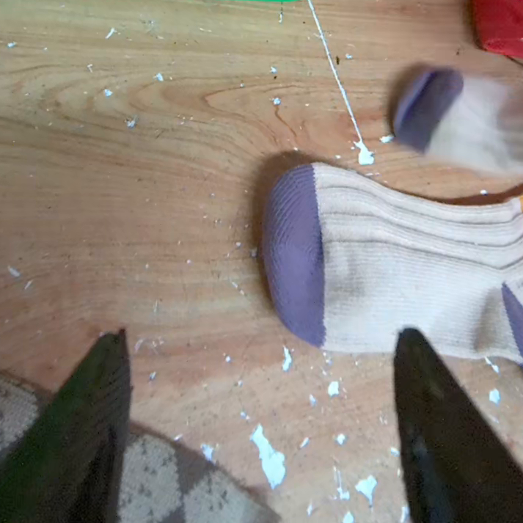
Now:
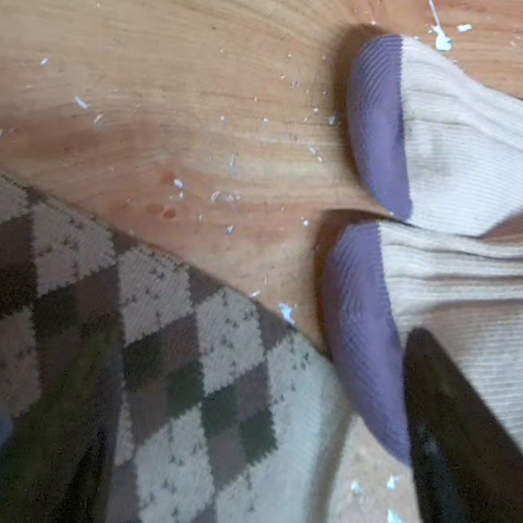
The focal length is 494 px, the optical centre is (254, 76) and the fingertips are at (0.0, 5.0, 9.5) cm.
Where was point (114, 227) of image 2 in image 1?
[40, 389]
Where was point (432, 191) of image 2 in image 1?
[346, 313]
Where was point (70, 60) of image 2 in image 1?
[4, 232]
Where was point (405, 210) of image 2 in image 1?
[317, 337]
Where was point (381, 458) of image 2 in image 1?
out of view
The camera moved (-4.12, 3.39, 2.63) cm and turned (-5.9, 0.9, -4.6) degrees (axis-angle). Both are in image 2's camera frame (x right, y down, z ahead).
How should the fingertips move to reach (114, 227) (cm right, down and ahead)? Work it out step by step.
Match in image 1: (40, 389)
Lens distortion: small
Corrected for the turn = (40, 389) rotated by (5.9, -0.9, 4.6) degrees = (21, 307)
Parallax in x = 21 - 114 = -93 px
Pixels from centre = 21 - 254 = -233 px
Depth = (focal length × move right - pixels from centre × move ahead) / parallax = (494 × (-4.12) - (-233) × 2.63) / (-93) = (-2035.28 - (-612.79)) / (-93) = -1422.49 / (-93) = 15.3 cm
Right of the camera ≈ -4.4 cm
Down from the camera ≈ 4.4 cm
Offset = (right, down, depth) - fingertips = (-4.4, 4.4, 15.3) - (0.0, 5.0, 9.5) = (-4.4, -0.6, 5.8) cm
Between the fingers? no
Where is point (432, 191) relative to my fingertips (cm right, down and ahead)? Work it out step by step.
Match in image 1: (346, 313)
Lens distortion: small
Corrected for the turn = (346, 313) rotated by (5.9, -0.9, 4.6) degrees = (318, 259)
Parallax in x = 318 - 432 = -114 px
Pixels from centre = 318 - 254 = 64 px
Depth = (focal length × move right - pixels from centre × move ahead) / parallax = (494 × (-4.12) - 64 × 2.63) / (-114) = (-2035.28 - 168.32) / (-114) = -2203.6 / (-114) = 19.3 cm
Right of the camera ≈ 7.0 cm
Down from the camera ≈ 4.2 cm
Offset = (right, down, depth) - fingertips = (7.0, 4.2, 19.3) - (0.0, 5.0, 9.5) = (7.0, -0.8, 9.8) cm
Between the fingers? no
